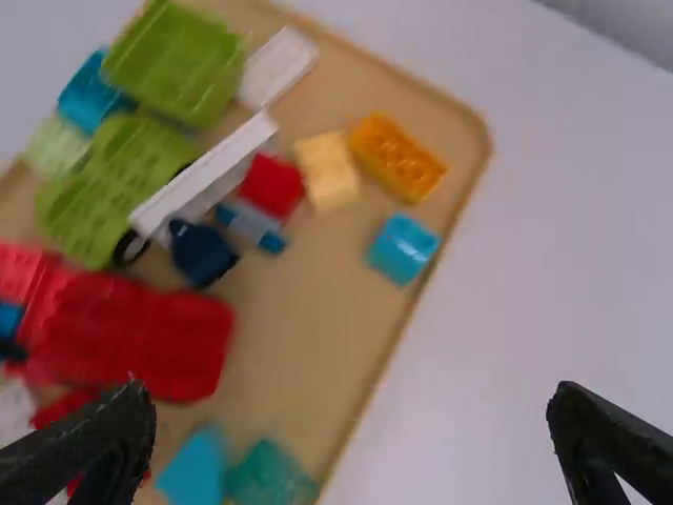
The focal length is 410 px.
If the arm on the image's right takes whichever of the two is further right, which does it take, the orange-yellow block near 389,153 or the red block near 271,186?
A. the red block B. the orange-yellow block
B.
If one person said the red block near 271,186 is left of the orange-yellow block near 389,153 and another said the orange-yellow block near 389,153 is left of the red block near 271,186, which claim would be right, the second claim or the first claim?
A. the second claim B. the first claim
B.
